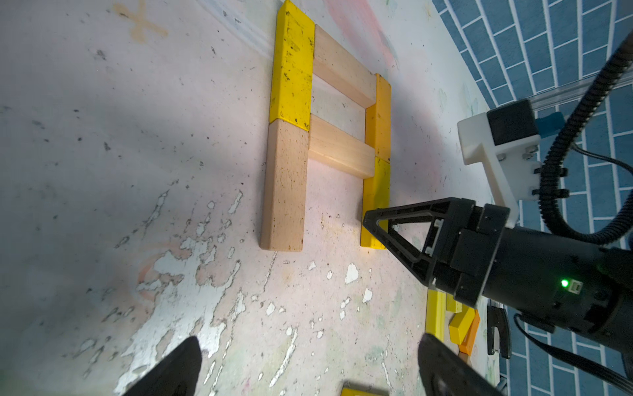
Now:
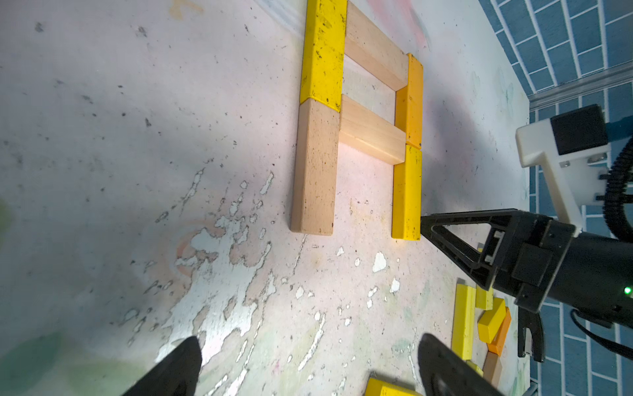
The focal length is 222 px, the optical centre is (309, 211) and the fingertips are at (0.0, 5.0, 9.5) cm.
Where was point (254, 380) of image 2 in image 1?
out of view
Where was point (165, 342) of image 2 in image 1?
[126, 371]
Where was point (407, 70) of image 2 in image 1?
[375, 89]
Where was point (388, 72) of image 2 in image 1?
[357, 91]
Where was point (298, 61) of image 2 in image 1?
[267, 82]
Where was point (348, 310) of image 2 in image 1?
[321, 323]
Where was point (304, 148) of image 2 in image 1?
[273, 167]
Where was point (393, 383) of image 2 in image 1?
[367, 390]
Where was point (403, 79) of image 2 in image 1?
[372, 98]
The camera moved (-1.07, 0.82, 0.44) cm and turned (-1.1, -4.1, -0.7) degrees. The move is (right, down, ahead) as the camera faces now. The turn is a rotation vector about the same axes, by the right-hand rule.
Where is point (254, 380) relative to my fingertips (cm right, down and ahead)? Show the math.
In image 1: out of view, so can't triangulate
Depth ≈ 13.9 cm
Right of the camera ≈ -3.4 cm
Down from the camera ≈ 9.9 cm
From the fingertips = (right, down, depth) − fingertips = (-3.4, 9.9, 13.9) − (0.0, 5.0, 9.5) = (-3.4, 4.9, 4.4) cm
Between the fingers? no
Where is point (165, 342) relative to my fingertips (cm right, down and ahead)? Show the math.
In image 1: (126, 371)
Lens distortion: small, but non-square pixels can throw off triangulation
Depth ≈ 11.3 cm
Right of the camera ≈ -7.3 cm
Down from the camera ≈ 6.2 cm
From the fingertips = (right, down, depth) − fingertips = (-7.3, 6.2, 11.3) − (0.0, 5.0, 9.5) = (-7.3, 1.2, 1.8) cm
Between the fingers? no
